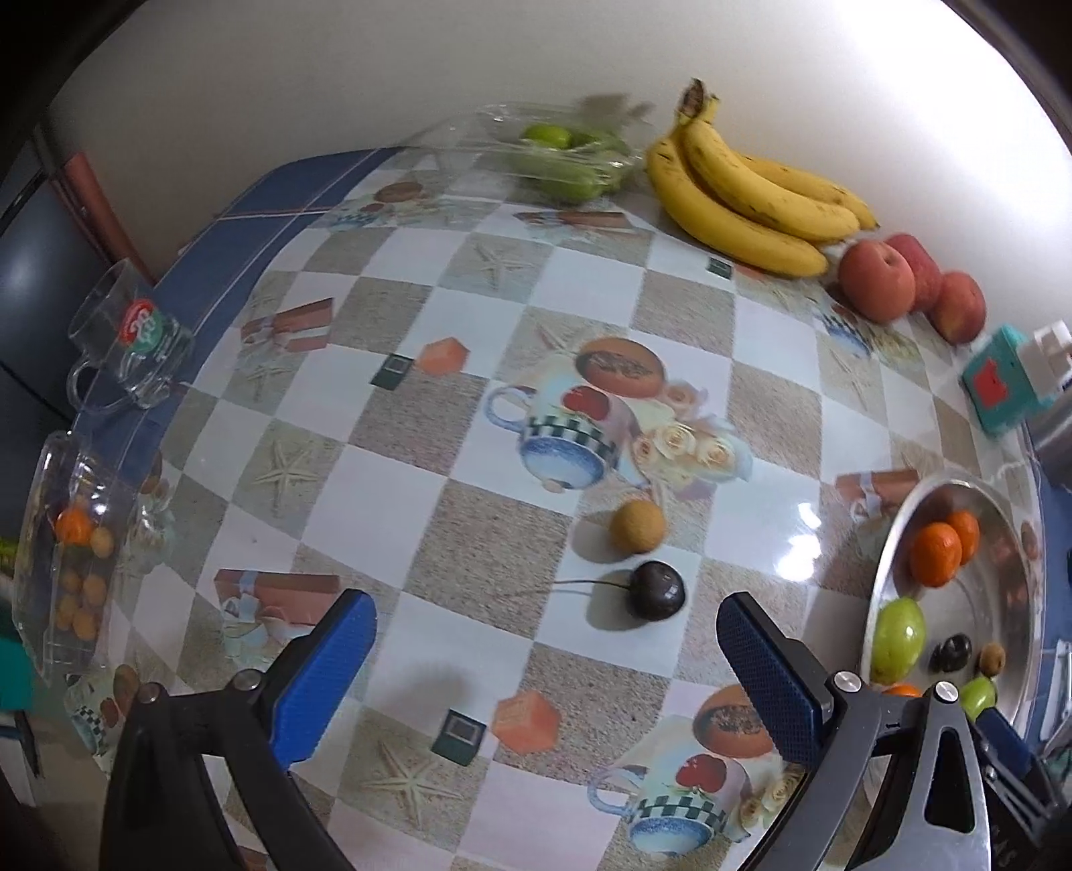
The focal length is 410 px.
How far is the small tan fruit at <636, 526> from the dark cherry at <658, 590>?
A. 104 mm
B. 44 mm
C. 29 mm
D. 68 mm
C
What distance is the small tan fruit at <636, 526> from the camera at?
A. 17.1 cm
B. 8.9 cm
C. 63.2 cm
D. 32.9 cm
A
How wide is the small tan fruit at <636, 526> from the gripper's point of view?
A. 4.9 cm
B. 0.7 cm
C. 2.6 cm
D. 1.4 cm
C
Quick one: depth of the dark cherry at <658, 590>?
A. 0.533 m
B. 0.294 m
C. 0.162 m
C
